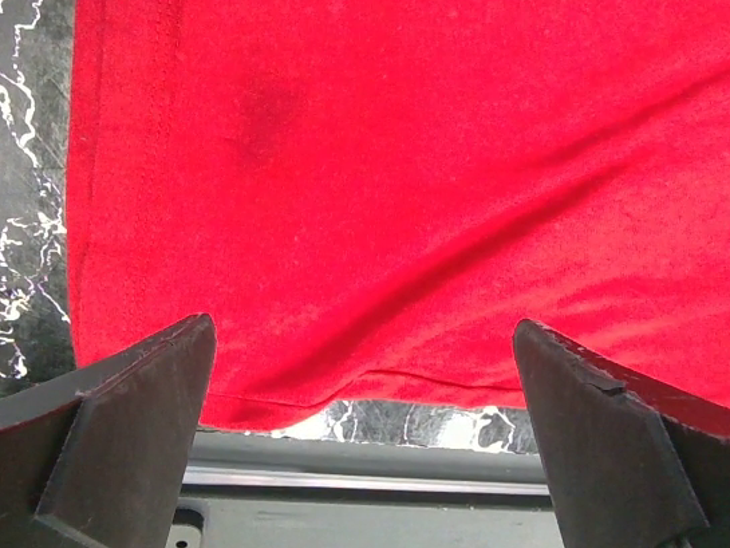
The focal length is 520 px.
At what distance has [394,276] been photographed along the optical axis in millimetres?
234

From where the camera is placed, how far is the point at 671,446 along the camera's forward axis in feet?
0.246

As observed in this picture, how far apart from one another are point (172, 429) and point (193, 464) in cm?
17.6

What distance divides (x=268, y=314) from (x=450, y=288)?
83 millimetres

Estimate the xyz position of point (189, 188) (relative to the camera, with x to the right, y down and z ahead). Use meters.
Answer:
(-0.070, -0.034, 0.207)

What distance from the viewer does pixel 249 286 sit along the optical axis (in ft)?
0.747

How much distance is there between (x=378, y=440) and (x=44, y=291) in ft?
0.573

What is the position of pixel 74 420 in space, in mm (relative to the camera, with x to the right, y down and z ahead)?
(-44, 22, 80)

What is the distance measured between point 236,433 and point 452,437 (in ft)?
0.380

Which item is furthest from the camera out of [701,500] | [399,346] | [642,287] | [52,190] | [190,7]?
[642,287]

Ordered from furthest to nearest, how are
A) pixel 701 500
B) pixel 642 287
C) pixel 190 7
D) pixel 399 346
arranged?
pixel 642 287 > pixel 399 346 > pixel 190 7 > pixel 701 500

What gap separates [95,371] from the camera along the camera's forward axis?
10.0 cm

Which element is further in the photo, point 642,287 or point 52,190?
point 642,287

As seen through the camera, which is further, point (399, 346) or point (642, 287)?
point (642, 287)

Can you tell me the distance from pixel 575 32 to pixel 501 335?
13.9cm

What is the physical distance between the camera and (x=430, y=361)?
26.0cm

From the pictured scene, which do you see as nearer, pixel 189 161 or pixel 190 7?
pixel 190 7

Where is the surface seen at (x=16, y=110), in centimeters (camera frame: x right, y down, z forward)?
(-12.7, -5.9, 18.8)

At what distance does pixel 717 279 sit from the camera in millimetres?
266

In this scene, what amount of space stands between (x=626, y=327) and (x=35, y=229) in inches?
10.93

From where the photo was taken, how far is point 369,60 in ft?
0.647

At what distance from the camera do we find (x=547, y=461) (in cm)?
12.7

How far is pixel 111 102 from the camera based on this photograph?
189 millimetres
